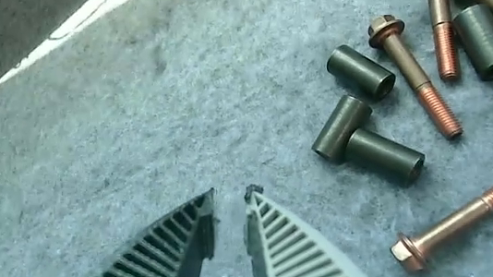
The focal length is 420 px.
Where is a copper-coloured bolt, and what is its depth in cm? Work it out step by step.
Position in the image: (385, 29)
Edges: (378, 18), (442, 133)
Size in the image = √((442 − 378)² + (133 − 18)²) = 132 px
Real size ≈ 7.1 cm
Distance = focal length × real size / size in the image = 420 × 7.1 / 132 = 22.6 cm
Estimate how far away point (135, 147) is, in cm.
30.0
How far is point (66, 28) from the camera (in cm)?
38.7
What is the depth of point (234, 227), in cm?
24.4
